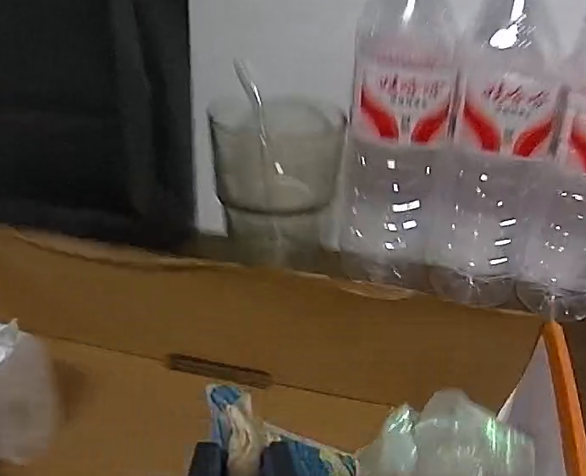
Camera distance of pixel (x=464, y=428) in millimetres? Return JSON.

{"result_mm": 239}

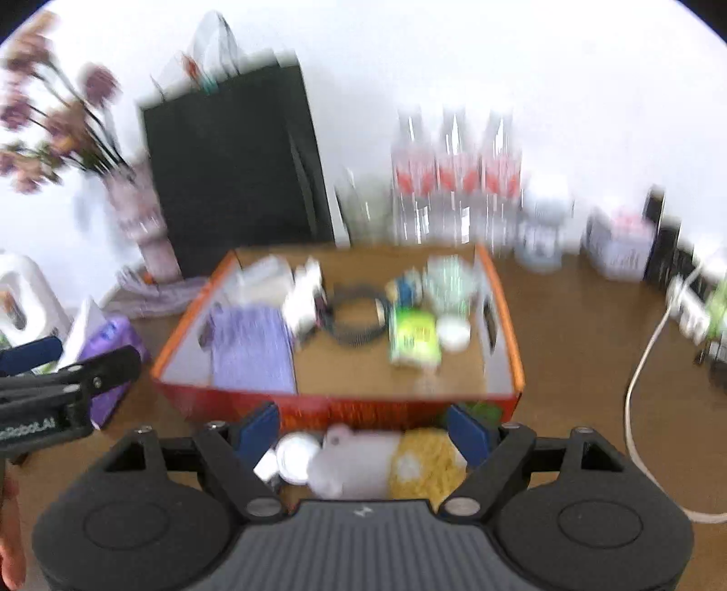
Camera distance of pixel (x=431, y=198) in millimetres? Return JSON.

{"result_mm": 450}

